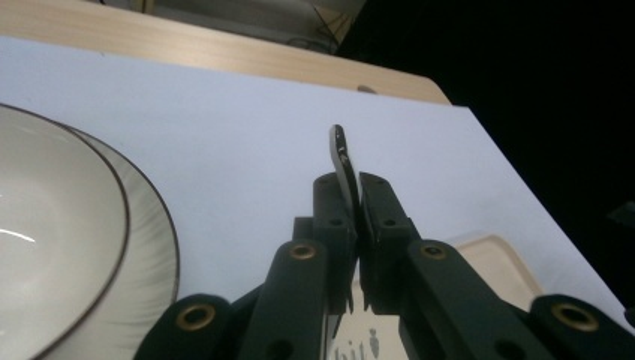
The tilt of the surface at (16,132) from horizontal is 61°.
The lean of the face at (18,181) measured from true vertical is 7°.
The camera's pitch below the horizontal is 44°.
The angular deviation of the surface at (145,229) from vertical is 42°.
